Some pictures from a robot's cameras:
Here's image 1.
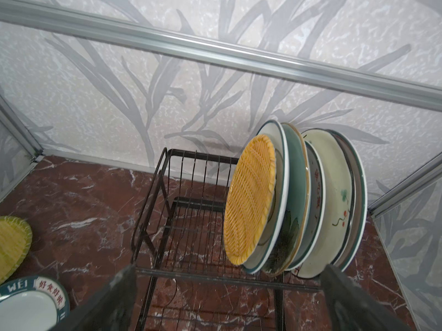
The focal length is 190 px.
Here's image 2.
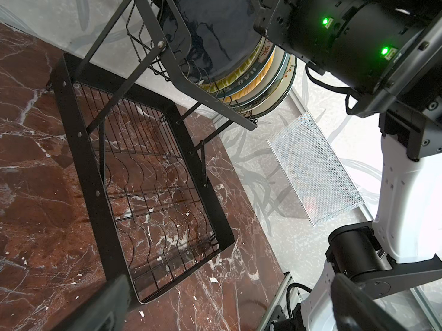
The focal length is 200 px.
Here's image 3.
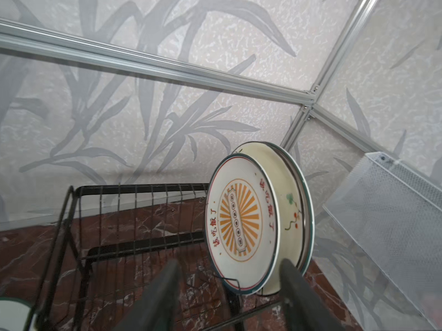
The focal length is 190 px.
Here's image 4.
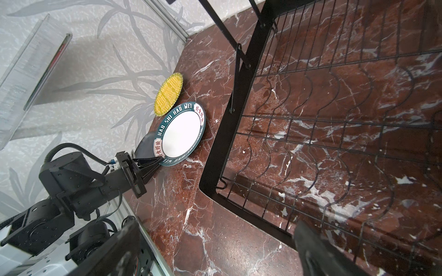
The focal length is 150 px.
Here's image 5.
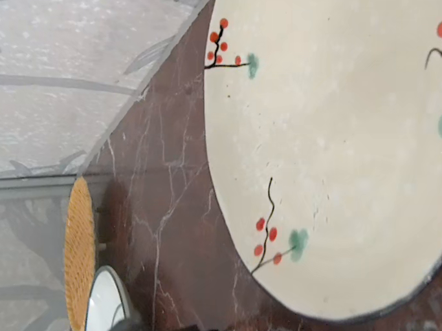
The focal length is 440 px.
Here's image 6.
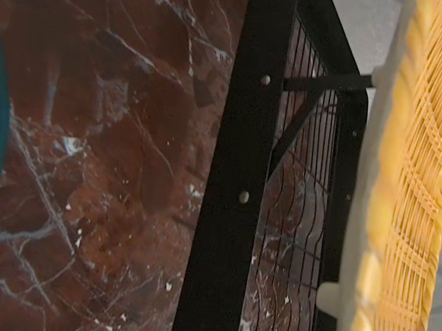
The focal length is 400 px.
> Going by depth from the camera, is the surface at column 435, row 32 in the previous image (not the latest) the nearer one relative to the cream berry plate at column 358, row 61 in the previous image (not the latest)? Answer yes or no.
yes
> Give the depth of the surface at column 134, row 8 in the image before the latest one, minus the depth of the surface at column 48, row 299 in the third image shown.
8.5 in
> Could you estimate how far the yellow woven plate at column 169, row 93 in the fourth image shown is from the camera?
25.0 in
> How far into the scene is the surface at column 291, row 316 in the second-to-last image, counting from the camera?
9.4 in
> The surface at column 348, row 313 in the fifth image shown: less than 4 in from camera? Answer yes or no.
no
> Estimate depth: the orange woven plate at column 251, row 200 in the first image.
10.3 in
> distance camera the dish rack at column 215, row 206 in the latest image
12.4 in
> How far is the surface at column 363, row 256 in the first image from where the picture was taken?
21.1 in
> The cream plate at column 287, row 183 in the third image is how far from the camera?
8.5 in
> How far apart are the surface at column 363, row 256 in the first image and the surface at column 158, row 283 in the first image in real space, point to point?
22.9 in
